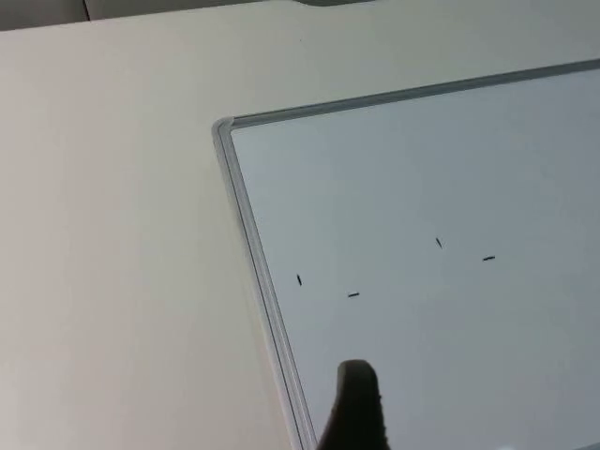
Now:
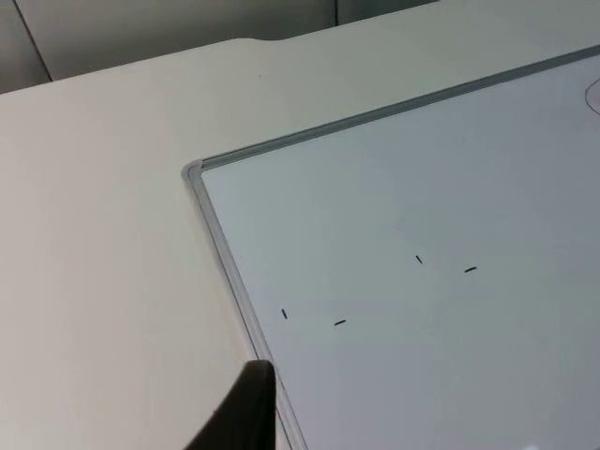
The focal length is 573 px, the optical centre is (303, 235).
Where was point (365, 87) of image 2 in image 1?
[403, 64]
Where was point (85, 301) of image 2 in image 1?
[106, 243]
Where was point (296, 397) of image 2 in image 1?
[303, 360]
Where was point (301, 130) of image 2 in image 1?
[334, 100]
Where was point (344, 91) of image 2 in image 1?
[382, 66]
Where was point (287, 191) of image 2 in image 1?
[314, 160]
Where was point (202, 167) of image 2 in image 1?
[233, 125]
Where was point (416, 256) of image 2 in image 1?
[436, 239]
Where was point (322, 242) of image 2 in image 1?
[343, 214]
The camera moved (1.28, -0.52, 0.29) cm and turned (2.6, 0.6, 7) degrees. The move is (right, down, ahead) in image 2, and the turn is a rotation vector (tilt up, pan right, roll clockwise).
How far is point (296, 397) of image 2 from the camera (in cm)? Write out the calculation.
Match in image 1: (303, 360)
Lens distortion: small
With the camera's turn undone = (303, 360) rotated by (-2.6, -0.6, -7) degrees = (314, 387)
Shift in x = 314 - 296 = 18 px
Pixels from centre = 314 - 303 = 11 px
Depth = (focal length * move right - pixels from centre * move ahead) / shift = (573 * 1.28 - 11 * 0.29) / 18 = (733.44 - 3.19) / 18 = 730.25 / 18 = 40.6 cm
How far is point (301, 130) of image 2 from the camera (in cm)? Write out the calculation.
Match in image 1: (334, 100)
Lens distortion: small
With the camera's turn undone = (334, 100) rotated by (-2.6, -0.6, -7) degrees = (313, 125)
Shift in x = 313 - 301 = 12 px
Pixels from centre = 313 - 303 = 10 px
Depth = (focal length * move right - pixels from centre * move ahead) / shift = (573 * 1.28 - 10 * 0.29) / 12 = (733.44 - 2.9) / 12 = 730.54 / 12 = 60.9 cm
